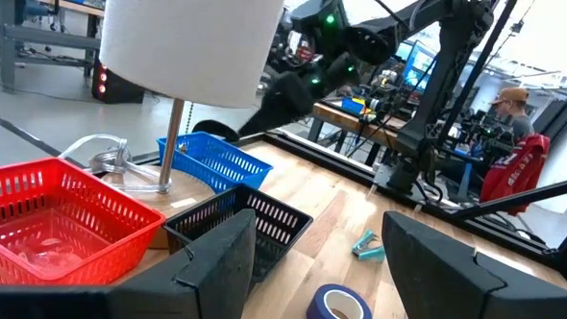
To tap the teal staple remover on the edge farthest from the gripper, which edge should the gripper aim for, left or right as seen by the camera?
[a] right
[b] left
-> [a] right
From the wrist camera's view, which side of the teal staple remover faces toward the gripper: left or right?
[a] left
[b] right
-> [a] left
